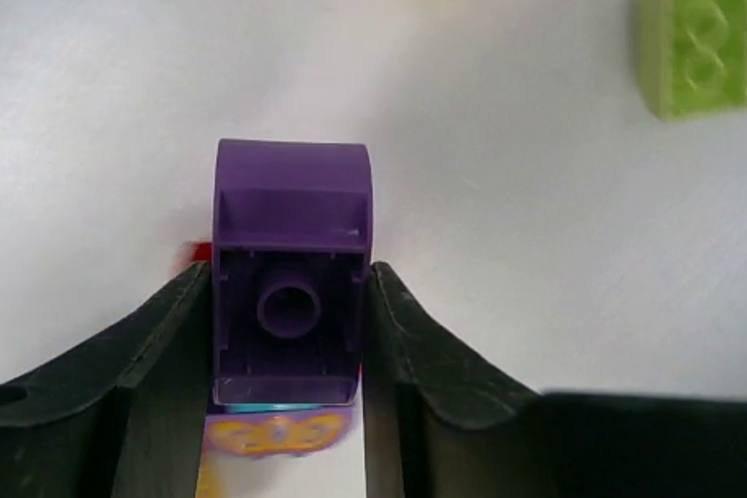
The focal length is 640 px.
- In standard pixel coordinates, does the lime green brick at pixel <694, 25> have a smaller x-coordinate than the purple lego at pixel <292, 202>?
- no
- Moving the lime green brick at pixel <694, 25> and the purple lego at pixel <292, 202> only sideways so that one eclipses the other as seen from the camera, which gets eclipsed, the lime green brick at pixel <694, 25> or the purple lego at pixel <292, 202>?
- the lime green brick
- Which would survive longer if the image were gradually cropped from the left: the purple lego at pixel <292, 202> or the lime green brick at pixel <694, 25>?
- the lime green brick
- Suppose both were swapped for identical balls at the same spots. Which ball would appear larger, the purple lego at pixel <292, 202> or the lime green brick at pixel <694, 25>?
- the purple lego
